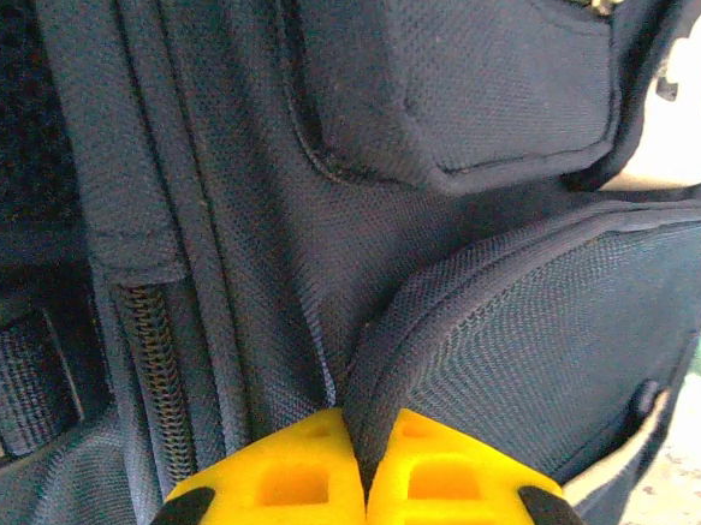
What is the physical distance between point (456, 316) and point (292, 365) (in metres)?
0.032

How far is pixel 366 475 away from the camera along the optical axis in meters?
0.066

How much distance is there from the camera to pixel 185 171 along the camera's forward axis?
7.3cm

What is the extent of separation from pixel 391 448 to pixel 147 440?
5.1 cm

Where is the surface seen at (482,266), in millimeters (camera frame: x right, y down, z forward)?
(27, 1, 97)

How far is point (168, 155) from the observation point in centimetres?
7.2

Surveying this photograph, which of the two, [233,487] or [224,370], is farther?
[224,370]

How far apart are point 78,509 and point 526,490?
0.100 m

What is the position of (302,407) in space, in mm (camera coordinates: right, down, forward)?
(-9, 28, 91)

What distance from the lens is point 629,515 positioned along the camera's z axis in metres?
0.584

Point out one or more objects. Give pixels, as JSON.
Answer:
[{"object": "zipper", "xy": [144, 369]}]

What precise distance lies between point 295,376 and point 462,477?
0.114 ft

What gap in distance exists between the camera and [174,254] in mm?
77

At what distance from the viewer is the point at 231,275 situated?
80 mm

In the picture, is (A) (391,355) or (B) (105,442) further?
(B) (105,442)

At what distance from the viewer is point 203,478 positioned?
66mm

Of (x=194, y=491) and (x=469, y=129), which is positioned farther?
(x=469, y=129)

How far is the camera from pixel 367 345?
0.085 meters
